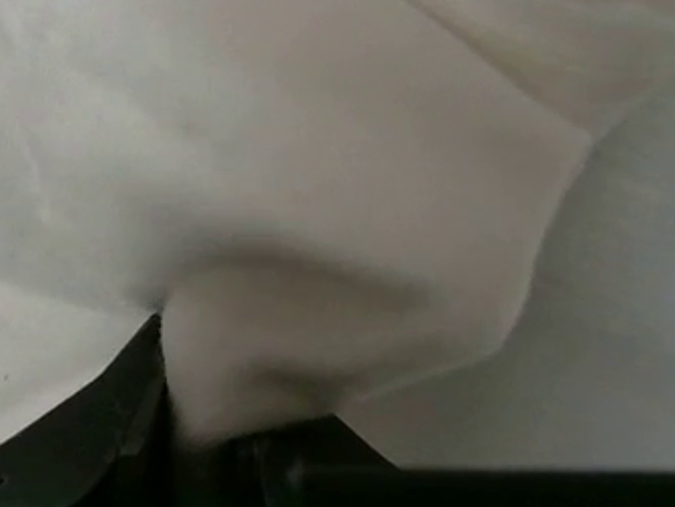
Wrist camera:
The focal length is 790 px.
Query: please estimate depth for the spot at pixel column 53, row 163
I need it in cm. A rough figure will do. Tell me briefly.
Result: Maybe 14 centimetres.
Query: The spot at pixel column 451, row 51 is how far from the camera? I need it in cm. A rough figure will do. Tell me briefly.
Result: 12 centimetres from the camera.
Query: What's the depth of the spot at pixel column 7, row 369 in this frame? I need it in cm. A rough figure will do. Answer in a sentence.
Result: I'd say 17 centimetres.
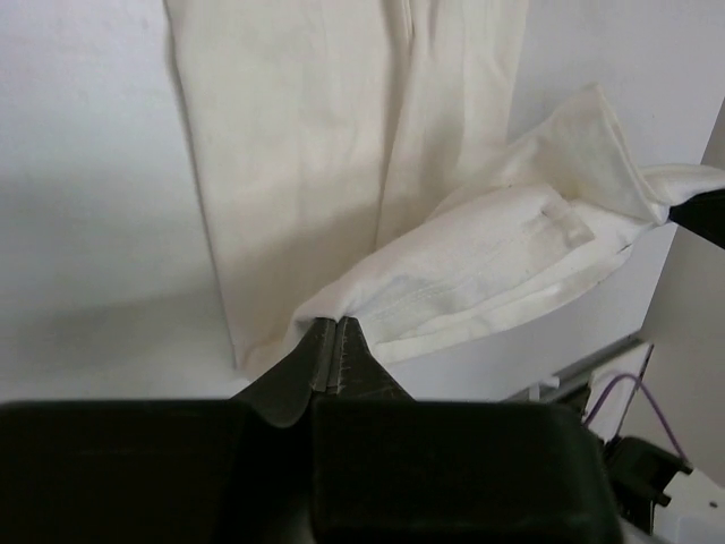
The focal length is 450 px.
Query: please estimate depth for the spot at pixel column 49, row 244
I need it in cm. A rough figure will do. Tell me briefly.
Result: Maybe 18 centimetres.
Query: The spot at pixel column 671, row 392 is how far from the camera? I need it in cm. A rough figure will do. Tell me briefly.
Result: 70 centimetres from the camera.
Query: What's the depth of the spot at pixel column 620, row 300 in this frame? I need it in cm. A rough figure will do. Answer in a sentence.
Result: I'd say 58 centimetres.
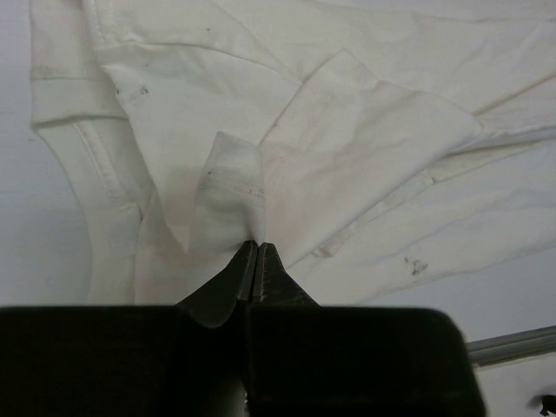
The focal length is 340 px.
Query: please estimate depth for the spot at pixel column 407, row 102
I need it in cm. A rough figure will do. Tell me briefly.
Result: Maybe 23 centimetres.
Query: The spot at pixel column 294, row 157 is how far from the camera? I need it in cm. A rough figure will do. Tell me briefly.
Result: 22 centimetres from the camera.
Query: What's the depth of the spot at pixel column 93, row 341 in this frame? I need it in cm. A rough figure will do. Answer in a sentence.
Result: I'd say 3 centimetres.
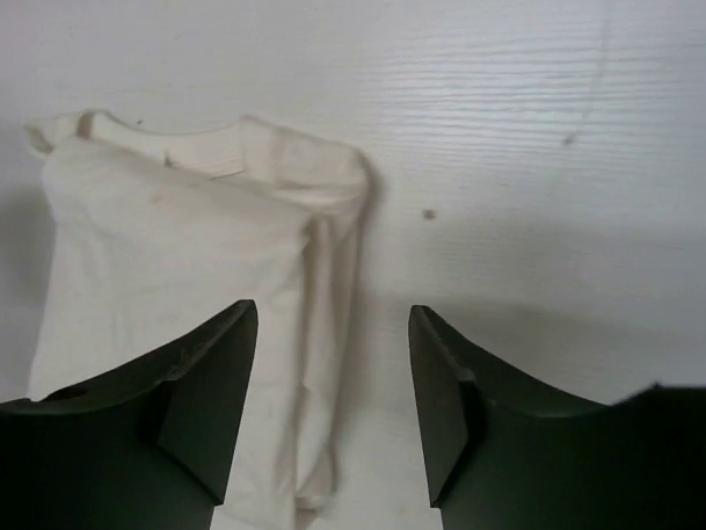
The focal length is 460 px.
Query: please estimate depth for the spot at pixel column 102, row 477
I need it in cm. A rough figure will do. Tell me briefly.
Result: Maybe 6 centimetres.
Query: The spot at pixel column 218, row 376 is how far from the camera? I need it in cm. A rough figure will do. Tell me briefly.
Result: 11 centimetres from the camera.
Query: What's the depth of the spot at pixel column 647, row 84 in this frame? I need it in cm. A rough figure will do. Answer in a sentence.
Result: I'd say 20 centimetres.
